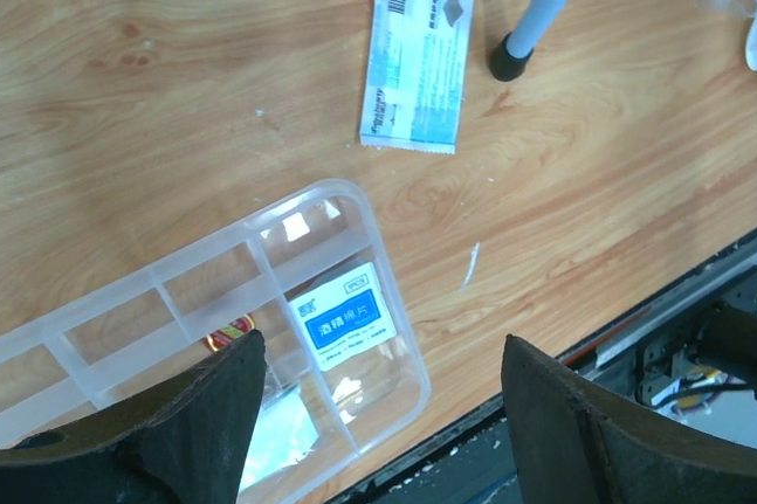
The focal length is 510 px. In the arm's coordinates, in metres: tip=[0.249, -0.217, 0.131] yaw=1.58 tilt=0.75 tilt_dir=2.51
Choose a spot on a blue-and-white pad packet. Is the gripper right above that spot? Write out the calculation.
Blue-and-white pad packet: pixel (419, 41)
Spot straight below the gripper: (262, 254)
Error right in the picture ≈ 0.087 m
Error up in the picture ≈ 0.103 m
Picture right, in the arm's axes = (cos(yaw), sin(yaw)) = (cos(1.58), sin(1.58)) = (-0.009, 1.000)
Picture up, in the arm's axes = (-sin(yaw), cos(yaw)) = (-1.000, -0.009)
Move = error right · picture right + error up · picture up = 0.087 · (-0.009, 1.000) + 0.103 · (-1.000, -0.009) = (-0.104, 0.086) m
Goal = tip + move = (0.249, -0.217) + (-0.104, 0.086) = (0.145, -0.131) m
Length of the move = √((-0.104)² + 0.086²) = 0.135 m
Lined up (within 0.02 m)? 0.135 ≥ 0.02, so no
